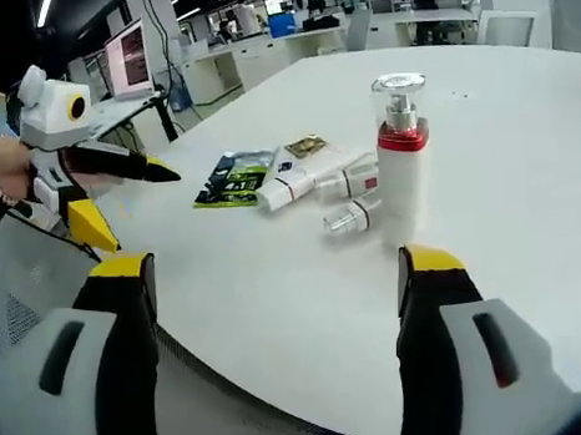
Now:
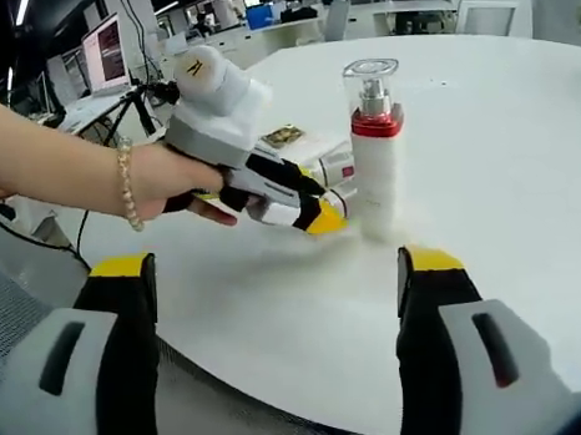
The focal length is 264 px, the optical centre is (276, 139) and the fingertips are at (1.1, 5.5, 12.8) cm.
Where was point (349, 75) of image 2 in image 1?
[377, 89]
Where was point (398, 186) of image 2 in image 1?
[421, 199]
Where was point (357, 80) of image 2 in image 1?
[385, 94]
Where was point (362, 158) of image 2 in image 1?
[387, 172]
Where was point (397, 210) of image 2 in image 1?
[419, 222]
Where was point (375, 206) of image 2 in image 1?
[398, 218]
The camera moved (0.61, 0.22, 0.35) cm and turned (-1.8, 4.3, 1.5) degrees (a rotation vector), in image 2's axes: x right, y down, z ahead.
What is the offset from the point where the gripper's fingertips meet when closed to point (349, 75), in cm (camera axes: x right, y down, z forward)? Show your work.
In image 1: (377, 89)
Lens distortion: small
Without the rotation = (377, 89) rotated by (1.8, -4.3, -1.5) degrees = (354, 79)
Disparity in x = 354 − 349 = 5 px, too small to triangulate
Depth by eye ≈ 17.8 cm
Right of the camera ≈ 5.2 cm
Down from the camera ≈ -4.5 cm
From the fingertips = (right, down, depth) − fingertips = (5.2, -4.5, 17.8) − (1.1, 5.5, 12.8) = (4.1, -10.0, 5.0) cm
Would closing now pinch that exact spot? no
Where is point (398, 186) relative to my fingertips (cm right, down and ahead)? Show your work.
In image 1: (421, 199)
Lens distortion: too large to triangulate
Depth by eye ≈ 20.0 cm
Right of the camera ≈ 10.1 cm
Down from the camera ≈ 3.9 cm
From the fingertips = (right, down, depth) − fingertips = (10.1, 3.9, 20.0) − (1.1, 5.5, 12.8) = (9.0, -1.6, 7.2) cm
Would closing now pinch that exact spot? no
